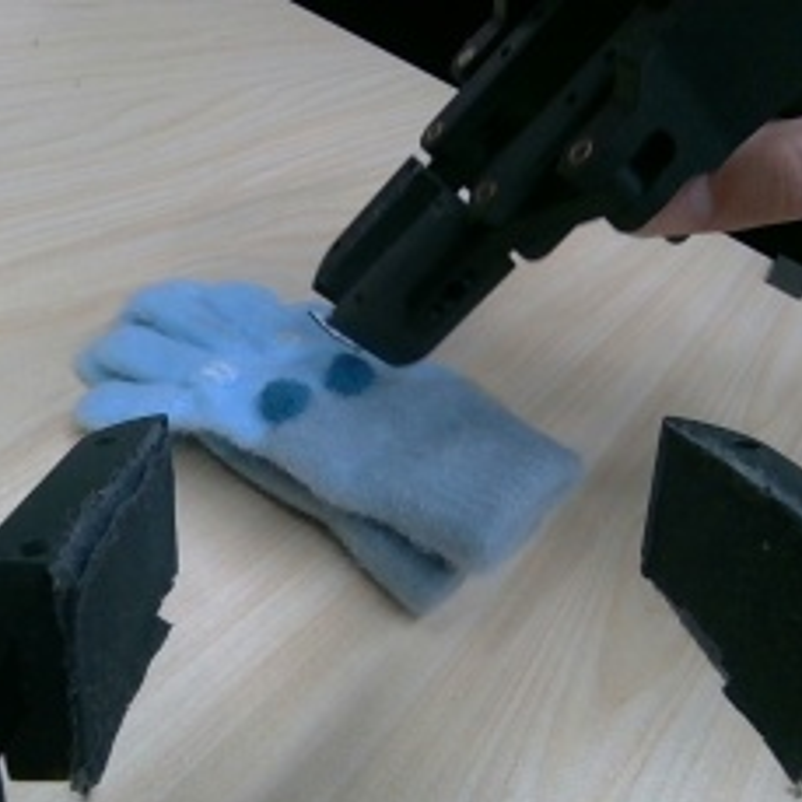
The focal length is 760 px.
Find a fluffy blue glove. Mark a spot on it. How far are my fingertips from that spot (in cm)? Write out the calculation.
Where the fingertips would meet: at (411, 471), depth ≈ 11.4 cm
Fluffy blue glove: at (386, 446), depth ≈ 19.7 cm
Forward = object depth - fingertip depth = 19.7 - 11.4 = 8.3 cm
Right of the fingertips ≈ 0.1 cm
Down from the fingertips ≈ -0.1 cm
Total distance = √(forward² + right² + down²) = √(8.3² + 0.1² + (-0.1)²) = 8.3 cm
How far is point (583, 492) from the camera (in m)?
0.243
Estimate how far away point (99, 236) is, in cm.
27.0
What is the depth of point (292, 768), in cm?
15.4
